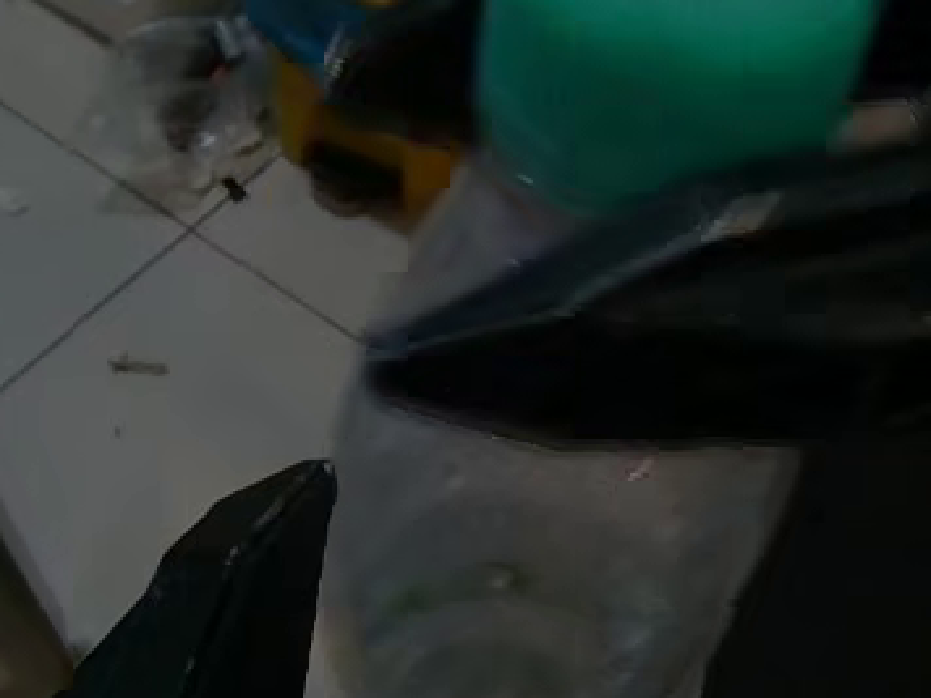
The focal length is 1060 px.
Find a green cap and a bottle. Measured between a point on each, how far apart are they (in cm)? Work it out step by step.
Green cap: at (683, 11), depth ≈ 7.5 cm
Bottle: at (526, 599), depth ≈ 12.9 cm
Gap in the image plane ≈ 5.4 cm
Depth gap = 12.9 - 7.5 = 5.4 cm
Straight-line distance = √(gap in the image plane² + depth gap²) = √(5.4² + 5.4²) = 7.6 cm
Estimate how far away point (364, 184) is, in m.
1.097
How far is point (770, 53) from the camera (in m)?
0.075
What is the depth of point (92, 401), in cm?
93.0
